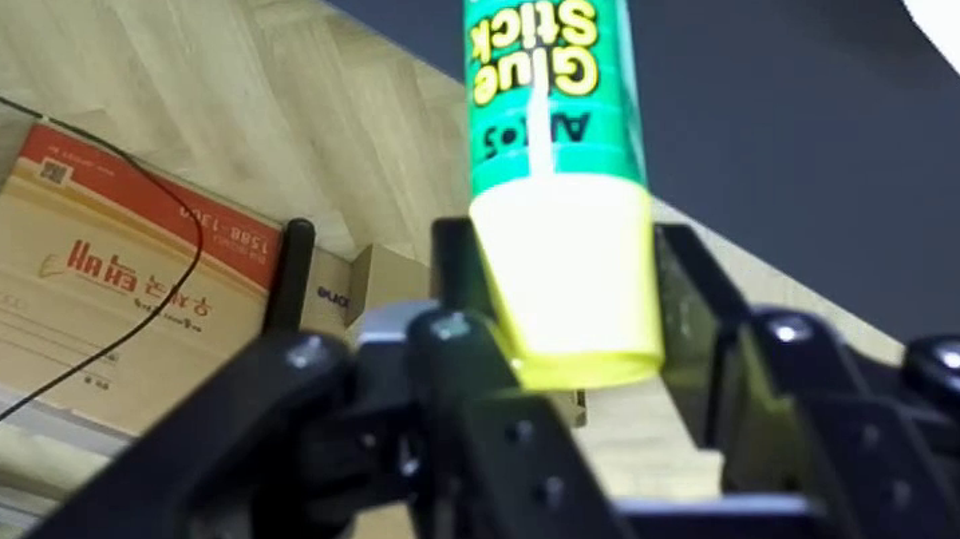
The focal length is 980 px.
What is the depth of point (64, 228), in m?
1.36
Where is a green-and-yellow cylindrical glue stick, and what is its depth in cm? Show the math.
Location: (556, 129)
Edge pixels: (467, 80), (633, 67)
Span in the image = √((633 - 467)² + (80 - 67)²) = 167 px
Actual span ≈ 2.8 cm
Depth = focal length · actual span / span in the image = 980 · 2.8 / 167 = 16.4 cm
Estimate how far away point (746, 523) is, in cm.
9.4
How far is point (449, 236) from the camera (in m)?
0.16
